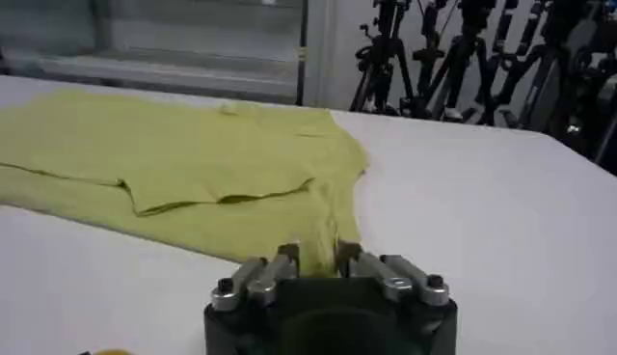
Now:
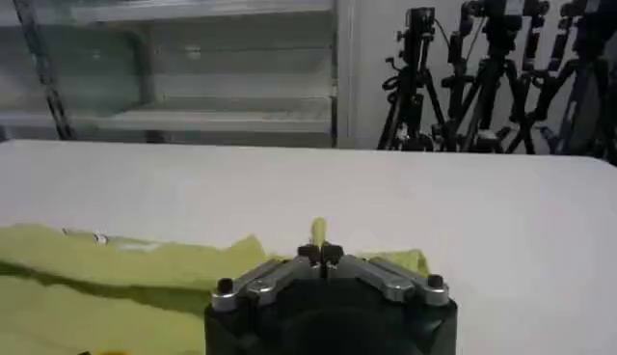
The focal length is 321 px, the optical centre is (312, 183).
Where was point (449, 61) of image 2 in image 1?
[422, 33]
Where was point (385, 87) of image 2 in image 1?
[358, 55]
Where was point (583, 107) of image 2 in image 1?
[543, 93]
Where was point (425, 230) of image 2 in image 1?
[368, 185]
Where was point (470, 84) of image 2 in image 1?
[441, 59]
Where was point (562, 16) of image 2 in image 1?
[535, 1]
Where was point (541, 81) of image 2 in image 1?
[509, 64]
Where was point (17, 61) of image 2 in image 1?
out of view
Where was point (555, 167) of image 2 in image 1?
[506, 139]
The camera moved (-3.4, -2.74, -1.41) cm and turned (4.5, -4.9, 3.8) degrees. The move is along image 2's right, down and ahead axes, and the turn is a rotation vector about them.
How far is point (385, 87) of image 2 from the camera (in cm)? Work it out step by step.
Same point in image 1: (358, 55)
Lens distortion: small
Without the rotation = (358, 55) rotated by (-4.5, 4.9, -3.8) degrees = (377, 78)
Shift in y = 78 - 87 = -9 px, too small to triangulate
Depth ≈ 123.2 cm
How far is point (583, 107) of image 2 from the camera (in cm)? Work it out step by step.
Same point in image 1: (543, 93)
Lens distortion: small
Without the rotation = (543, 93) rotated by (-4.5, 4.9, -3.8) degrees = (576, 98)
Shift in y = 98 - 107 = -9 px, too small to triangulate
Depth ≈ 101.7 cm
